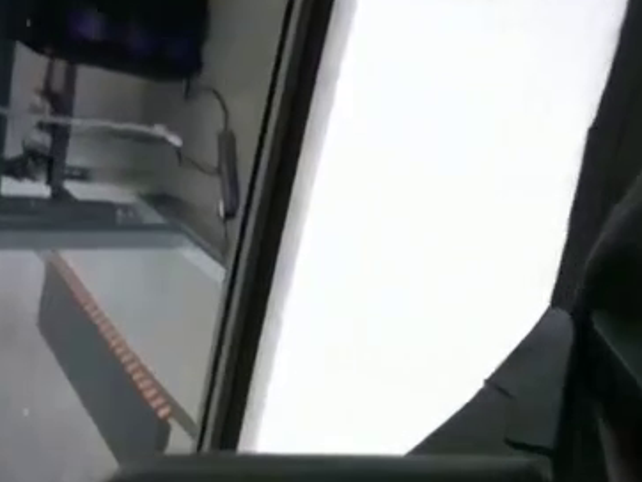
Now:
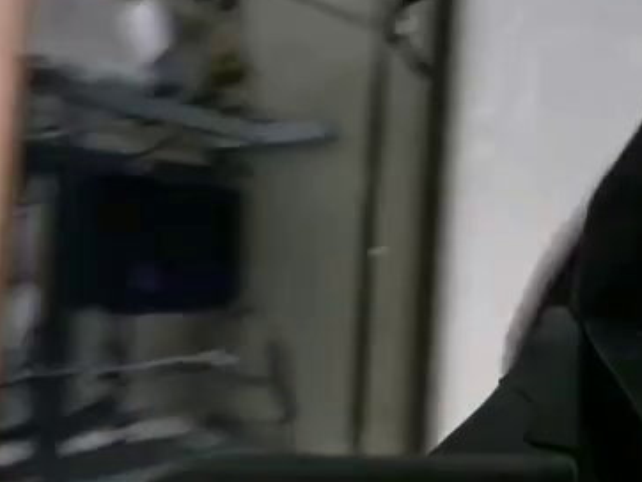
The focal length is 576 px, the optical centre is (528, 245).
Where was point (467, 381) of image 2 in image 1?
[312, 249]
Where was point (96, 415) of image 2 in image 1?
[31, 163]
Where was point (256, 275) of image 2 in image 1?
[217, 53]
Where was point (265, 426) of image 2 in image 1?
[209, 214]
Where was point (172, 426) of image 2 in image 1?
[117, 193]
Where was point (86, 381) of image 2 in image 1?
[20, 125]
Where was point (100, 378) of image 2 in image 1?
[37, 125]
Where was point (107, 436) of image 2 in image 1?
[44, 187]
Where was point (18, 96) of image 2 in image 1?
out of view
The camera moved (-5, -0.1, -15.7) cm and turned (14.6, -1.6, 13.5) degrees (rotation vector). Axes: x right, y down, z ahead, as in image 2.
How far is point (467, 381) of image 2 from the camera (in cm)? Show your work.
Same point in image 1: (312, 249)
Lens distortion: small
Corrected for the turn = (312, 249) rotated by (-14.6, 1.6, -13.5) degrees = (345, 449)
Parallax in x = 345 − 467 = -122 px
Pixels from centre = 345 − 528 = -183 px
Depth = (focal length × move right − pixels from centre × move ahead) ÷ parallax = (576 × (-5) − (-183) × (-15.7)) ÷ (-122) = (-2880 − 2873.1) ÷ (-122) = -5753.1 ÷ (-122) = 47.2 cm
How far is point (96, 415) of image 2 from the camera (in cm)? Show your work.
Same point in image 1: (31, 163)
Lens distortion: too large to triangulate
Depth by eye ≈ 289.0 cm
